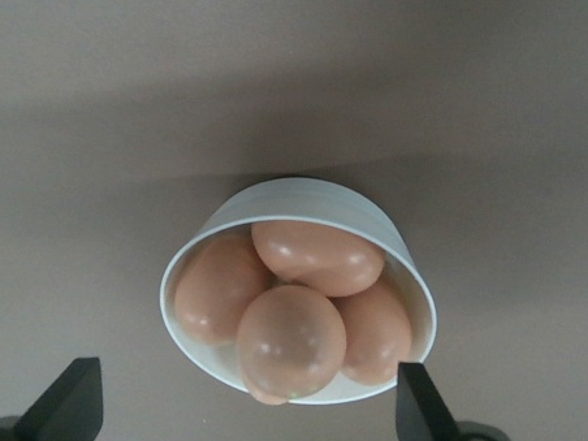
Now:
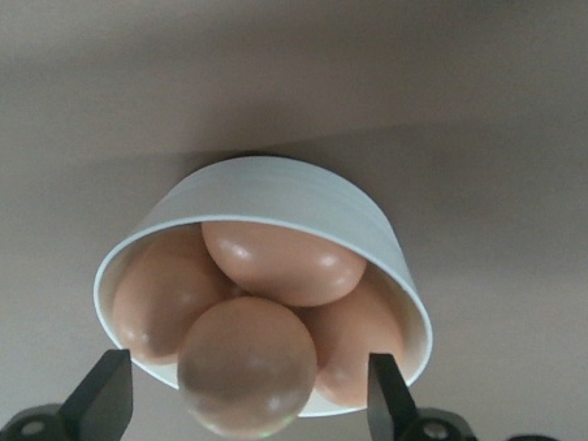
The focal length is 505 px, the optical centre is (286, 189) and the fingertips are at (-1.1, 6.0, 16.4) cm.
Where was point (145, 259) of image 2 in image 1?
[203, 258]
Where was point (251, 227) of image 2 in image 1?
[294, 224]
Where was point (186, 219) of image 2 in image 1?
[240, 221]
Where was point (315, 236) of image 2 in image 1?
[346, 232]
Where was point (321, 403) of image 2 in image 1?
[344, 382]
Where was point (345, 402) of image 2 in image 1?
[363, 379]
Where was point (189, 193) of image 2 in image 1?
[241, 203]
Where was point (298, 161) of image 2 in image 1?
[327, 182]
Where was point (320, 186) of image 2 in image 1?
[346, 199]
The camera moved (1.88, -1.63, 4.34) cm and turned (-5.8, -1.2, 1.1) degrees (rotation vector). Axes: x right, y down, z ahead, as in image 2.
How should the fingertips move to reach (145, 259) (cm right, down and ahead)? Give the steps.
Match in image 1: (203, 258)
Lens distortion: small
With the camera's turn undone = (203, 258) rotated by (5.8, 1.2, -1.1) degrees = (215, 208)
Disparity in x = 215 − 145 = 70 px
Pixels from centre = 215 − 286 = -71 px
Depth = (focal length × move right − pixels from centre × move ahead) ÷ disparity = (505 × 1.88 − (-71) × 4.34) ÷ 70 = (949.4 − (-308.14)) ÷ 70 = 1257.54 ÷ 70 = 18.0 cm
Right of the camera = (x − centre x) × depth ÷ focal length = (145 − 286) × 18.0 ÷ 505 = -5.0 cm
Down from the camera = (y − centre y) × depth ÷ focal length = (259 − 189) × 18.0 ÷ 505 = 2.5 cm
Offset = (right, down, depth) − fingertips = (-5.0, 2.5, 18.0) − (-1.1, 6.0, 16.4) = (-3.9, -3.5, 1.6) cm
Would closing now pinch that exact spot? no
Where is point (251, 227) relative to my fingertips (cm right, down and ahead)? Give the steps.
Match in image 1: (294, 224)
Lens distortion: small
With the camera's turn undone = (294, 224) rotated by (5.8, 1.2, -1.1) degrees = (305, 173)
Disparity in x = 305 − 251 = 54 px
Pixels from centre = 305 − 286 = 19 px
Depth = (focal length × move right − pixels from centre × move ahead) ÷ disparity = (505 × 1.88 − 19 × 4.34) ÷ 54 = (949.4 − 82.46) ÷ 54 = 866.94 ÷ 54 = 16.1 cm
Right of the camera = (x − centre x) × depth ÷ focal length = (251 − 286) × 16.1 ÷ 505 = -1.1 cm
Down from the camera = (y − centre y) × depth ÷ focal length = (227 − 189) × 16.1 ÷ 505 = 1.2 cm
Offset = (right, down, depth) − fingertips = (-1.1, 1.2, 16.1) − (-1.1, 6.0, 16.4) = (0.0, -4.8, -0.3) cm
Would closing now pinch that exact spot? no
